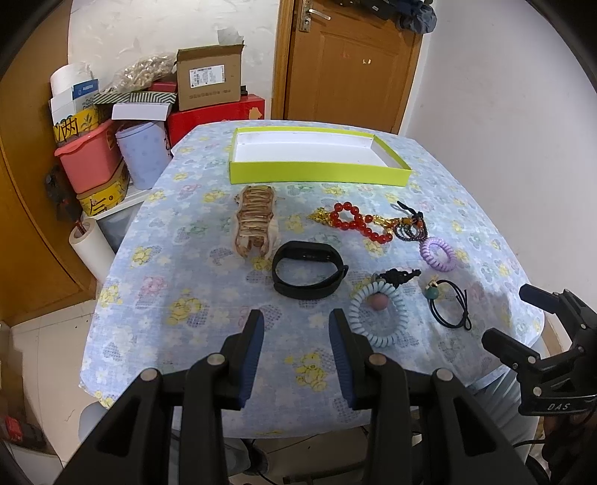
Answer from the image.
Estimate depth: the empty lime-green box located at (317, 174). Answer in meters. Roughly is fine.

0.30

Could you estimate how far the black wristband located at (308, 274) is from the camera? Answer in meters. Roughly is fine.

0.21

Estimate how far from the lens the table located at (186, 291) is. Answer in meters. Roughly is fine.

0.18

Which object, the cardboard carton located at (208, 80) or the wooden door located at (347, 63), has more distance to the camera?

wooden door

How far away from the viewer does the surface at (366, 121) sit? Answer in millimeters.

1172

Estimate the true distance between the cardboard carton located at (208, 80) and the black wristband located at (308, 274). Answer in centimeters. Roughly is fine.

84

